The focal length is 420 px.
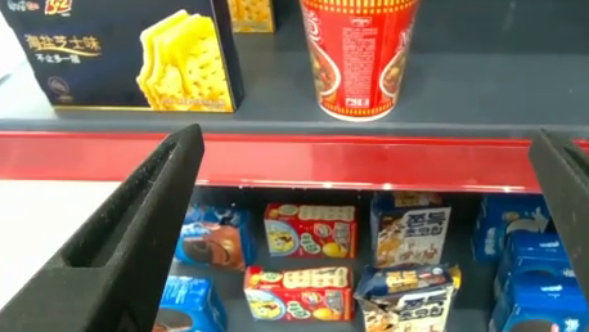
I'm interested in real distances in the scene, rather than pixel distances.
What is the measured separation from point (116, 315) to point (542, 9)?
0.50 meters

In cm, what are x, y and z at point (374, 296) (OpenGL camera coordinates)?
(8.9, -14.3, -45.2)

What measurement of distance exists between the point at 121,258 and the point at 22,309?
17mm

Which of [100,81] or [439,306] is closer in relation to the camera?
[100,81]

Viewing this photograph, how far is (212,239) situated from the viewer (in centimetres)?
63.8

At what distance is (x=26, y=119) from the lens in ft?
1.04

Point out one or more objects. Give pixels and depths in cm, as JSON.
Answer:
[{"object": "cup noodle", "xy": [359, 23], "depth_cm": 24.3}]

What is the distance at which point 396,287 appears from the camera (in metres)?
0.46

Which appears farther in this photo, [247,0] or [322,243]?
[322,243]

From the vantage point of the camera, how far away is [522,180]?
0.934 feet

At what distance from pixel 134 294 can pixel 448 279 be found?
43.5 centimetres

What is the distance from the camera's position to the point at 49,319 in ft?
0.23

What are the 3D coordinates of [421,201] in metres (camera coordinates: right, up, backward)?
(0.169, -0.047, -0.545)

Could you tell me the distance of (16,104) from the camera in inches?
13.14

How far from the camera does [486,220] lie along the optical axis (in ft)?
1.92

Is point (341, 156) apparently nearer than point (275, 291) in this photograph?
Yes

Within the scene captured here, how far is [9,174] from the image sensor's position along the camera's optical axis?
33.3 cm

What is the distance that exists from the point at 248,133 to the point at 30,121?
0.16m
